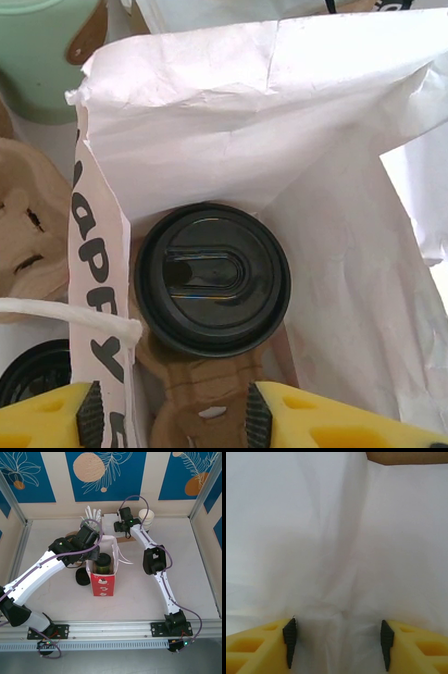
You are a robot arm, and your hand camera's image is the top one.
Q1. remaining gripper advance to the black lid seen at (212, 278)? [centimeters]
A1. 13 centimeters

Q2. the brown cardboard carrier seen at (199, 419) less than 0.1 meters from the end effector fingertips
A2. no

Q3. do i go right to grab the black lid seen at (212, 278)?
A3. yes

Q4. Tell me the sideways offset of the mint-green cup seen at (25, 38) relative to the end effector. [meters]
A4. 0.09 meters to the left

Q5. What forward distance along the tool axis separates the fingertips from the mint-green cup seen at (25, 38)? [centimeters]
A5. 23 centimeters

